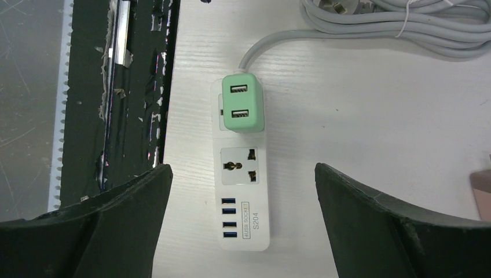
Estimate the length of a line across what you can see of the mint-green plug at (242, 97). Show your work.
Physical span ≈ 4.3 cm
Opposite edges: (242, 73), (243, 132)
Apparent span = √((243 − 242)² + (132 − 73)²) = 59 px
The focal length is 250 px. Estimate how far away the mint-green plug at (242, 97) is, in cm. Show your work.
Depth = focal length × physical span / apparent span = 250 × 4.3 / 59 = 18.2 cm
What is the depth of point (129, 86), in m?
0.271
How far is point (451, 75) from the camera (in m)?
0.229
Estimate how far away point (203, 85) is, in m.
0.261
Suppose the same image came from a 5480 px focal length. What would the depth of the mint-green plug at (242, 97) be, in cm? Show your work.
Depth = focal length × physical span / apparent span = 5480 × 4.3 / 59 = 399.4 cm
